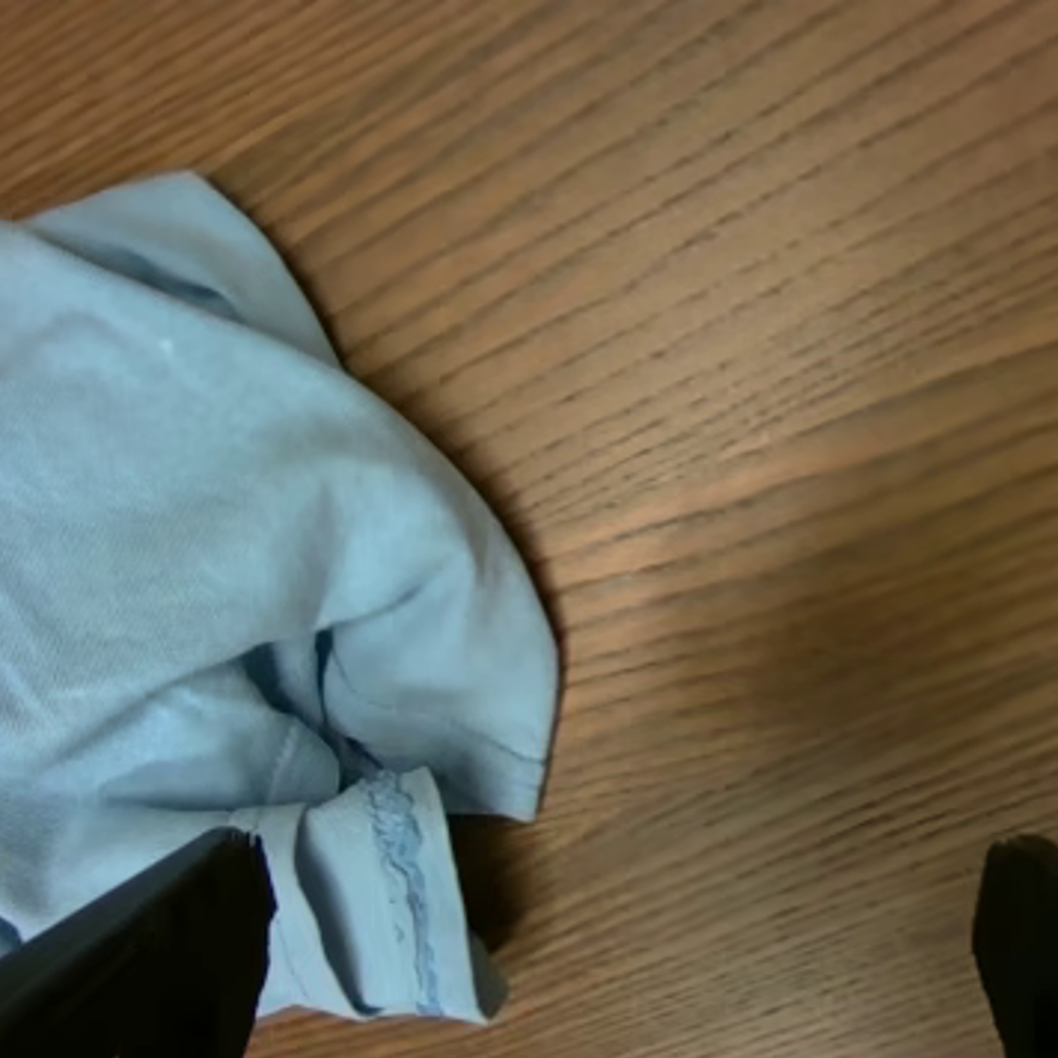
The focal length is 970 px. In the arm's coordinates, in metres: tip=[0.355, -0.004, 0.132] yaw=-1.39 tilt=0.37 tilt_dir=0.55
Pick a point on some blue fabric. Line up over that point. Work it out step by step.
Blue fabric: pixel (126, 613)
Going straight down, the gripper lands at: (706, 626)
Error right in the image ≈ -0.122 m
Error up in the image ≈ 0.007 m
Image right, in the arm's axes = (cos(yaw), sin(yaw)) = (cos(-1.39), sin(-1.39)) = (0.180, -0.984)
Image up, in the arm's axes = (-sin(yaw), cos(yaw)) = (0.984, 0.180)
Move = error right × image right + error up × image up = -0.122 × (0.180, -0.984) + 0.007 × (0.984, 0.180) = (-0.015, 0.121) m
Target = tip + move = (0.355, -0.004) + (-0.015, 0.121) = (0.340, 0.117) m
Distance to move = √((-0.015)² + 0.121²) = 0.122 m
Lined up to begin with (within 0.02 m)? 0.122 ≥ 0.02, so no
